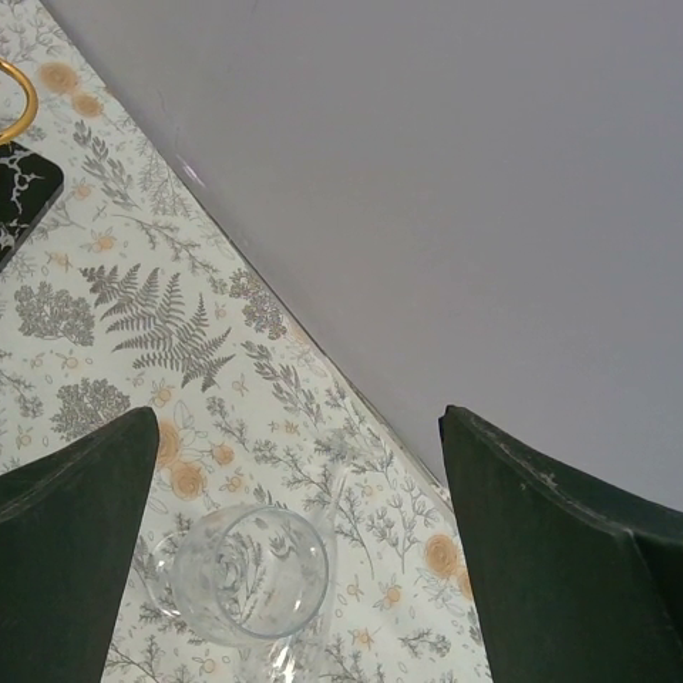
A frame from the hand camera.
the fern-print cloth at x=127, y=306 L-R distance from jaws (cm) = 16 left
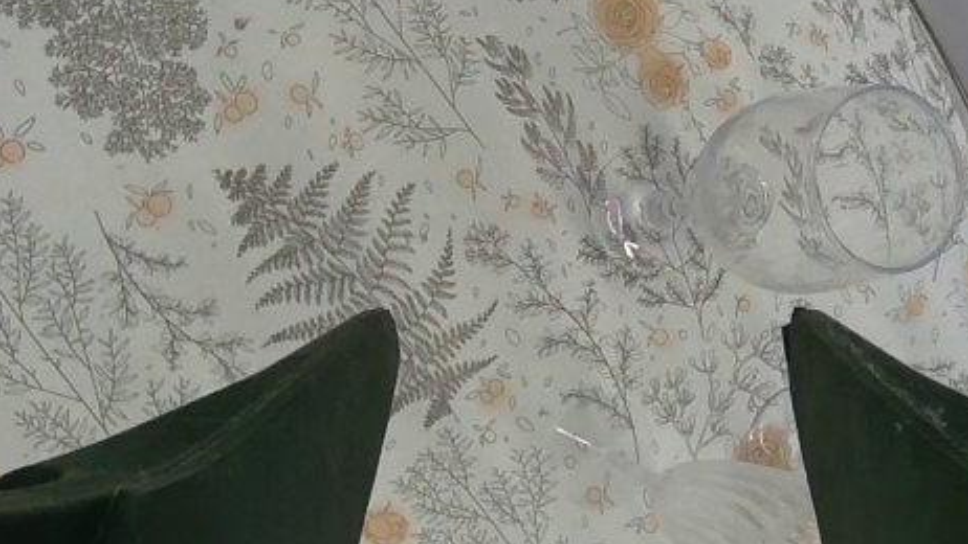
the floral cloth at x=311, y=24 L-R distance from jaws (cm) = 14 left
